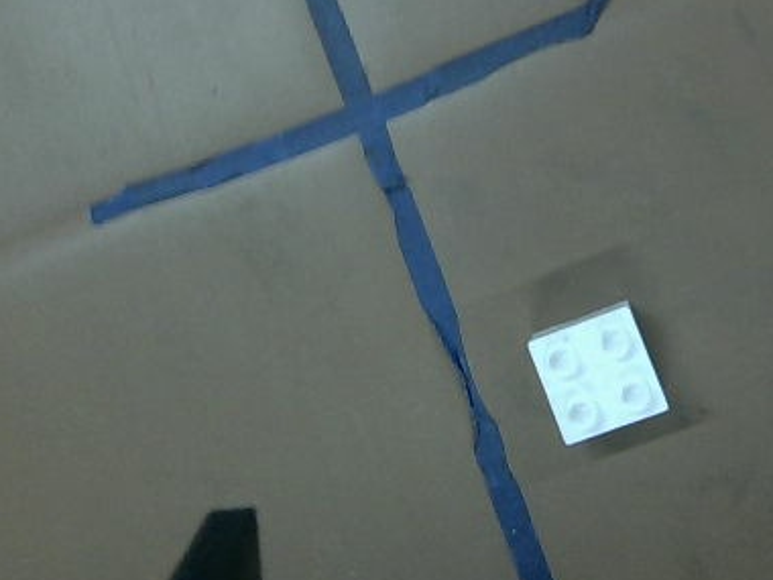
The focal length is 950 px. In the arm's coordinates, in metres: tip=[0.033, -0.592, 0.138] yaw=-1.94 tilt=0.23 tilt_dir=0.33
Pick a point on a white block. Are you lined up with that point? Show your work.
White block: at (592, 361)
Going straight down, the gripper lands at: (575, 413)
Gap right in the picture ≈ 0.005 m
Gap up in the picture ≈ 0.015 m
Picture right, in the arm's axes = (cos(yaw), sin(yaw)) = (cos(-1.94), sin(-1.94)) = (-0.361, -0.933)
Picture up, in the arm's axes = (-sin(yaw), cos(yaw)) = (0.933, -0.361)
Move = gap right × picture right + gap up × picture up = 0.005 × (-0.361, -0.933) + 0.015 × (0.933, -0.361) = (0.012, -0.010) m
Goal = tip + move = (0.033, -0.592) + (0.012, -0.010) = (0.045, -0.602) m
Distance to move = √(0.012² + (-0.010)²) = 0.016 m
Lined up (within 0.02 m)? 0.016 < 0.02, so yes
